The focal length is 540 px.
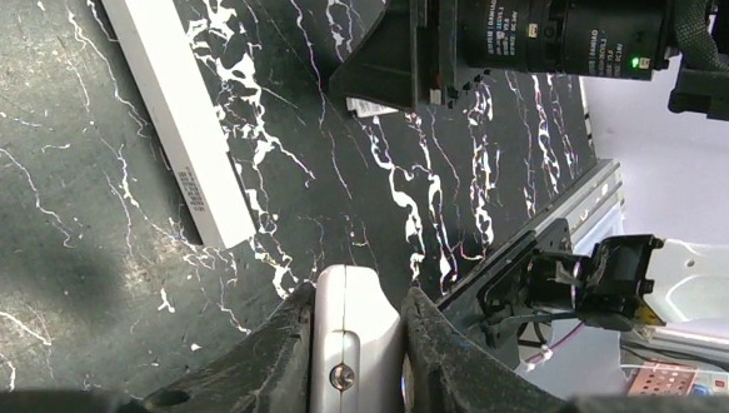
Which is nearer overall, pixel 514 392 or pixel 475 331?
pixel 514 392

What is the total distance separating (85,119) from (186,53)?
0.063 m

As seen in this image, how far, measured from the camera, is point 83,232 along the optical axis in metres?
0.281

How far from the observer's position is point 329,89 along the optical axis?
0.401 m

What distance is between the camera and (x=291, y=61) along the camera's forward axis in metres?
0.376

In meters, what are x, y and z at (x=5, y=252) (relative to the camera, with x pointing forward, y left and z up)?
(0.256, 0.171, -0.022)

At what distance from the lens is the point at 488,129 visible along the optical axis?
55.2cm

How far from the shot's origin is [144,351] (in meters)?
0.304

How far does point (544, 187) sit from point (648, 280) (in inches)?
7.31

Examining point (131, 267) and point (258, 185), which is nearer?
point (131, 267)

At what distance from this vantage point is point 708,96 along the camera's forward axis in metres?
0.261

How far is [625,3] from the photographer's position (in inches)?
10.71

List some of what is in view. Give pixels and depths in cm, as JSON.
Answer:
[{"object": "remote control", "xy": [354, 392], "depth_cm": 10.8}]

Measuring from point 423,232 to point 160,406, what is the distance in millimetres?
418

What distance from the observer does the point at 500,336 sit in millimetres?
567

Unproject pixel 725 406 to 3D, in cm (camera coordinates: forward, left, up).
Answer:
(3.3, -2.2, -1.2)

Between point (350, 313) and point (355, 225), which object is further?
point (355, 225)

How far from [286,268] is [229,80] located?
0.129 meters
